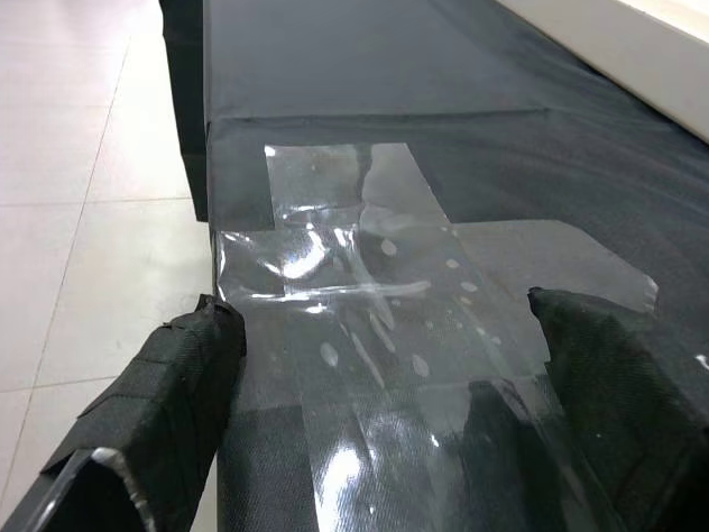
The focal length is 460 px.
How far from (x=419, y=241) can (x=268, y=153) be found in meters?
0.07

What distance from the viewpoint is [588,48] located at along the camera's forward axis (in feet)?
0.91

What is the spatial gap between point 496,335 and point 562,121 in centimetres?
14.9

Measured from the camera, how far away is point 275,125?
198 millimetres

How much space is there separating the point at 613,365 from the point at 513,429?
4.0 cm

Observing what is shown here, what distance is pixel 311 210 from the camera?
0.525 ft

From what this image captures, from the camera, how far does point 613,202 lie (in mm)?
180

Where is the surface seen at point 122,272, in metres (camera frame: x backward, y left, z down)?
(-0.890, 0.458, 0.013)

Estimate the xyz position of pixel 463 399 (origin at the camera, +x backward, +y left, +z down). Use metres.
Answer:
(-0.111, -0.027, 0.033)

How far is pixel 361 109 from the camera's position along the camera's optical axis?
0.21 meters

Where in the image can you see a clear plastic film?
(366,257)

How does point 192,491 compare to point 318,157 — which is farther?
point 318,157

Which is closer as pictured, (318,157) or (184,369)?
(184,369)

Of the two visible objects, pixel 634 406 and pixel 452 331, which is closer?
pixel 634 406

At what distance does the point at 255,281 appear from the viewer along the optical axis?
13.4 centimetres

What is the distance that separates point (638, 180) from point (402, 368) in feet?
0.49

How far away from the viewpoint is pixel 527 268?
148 mm

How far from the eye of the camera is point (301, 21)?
0.28m
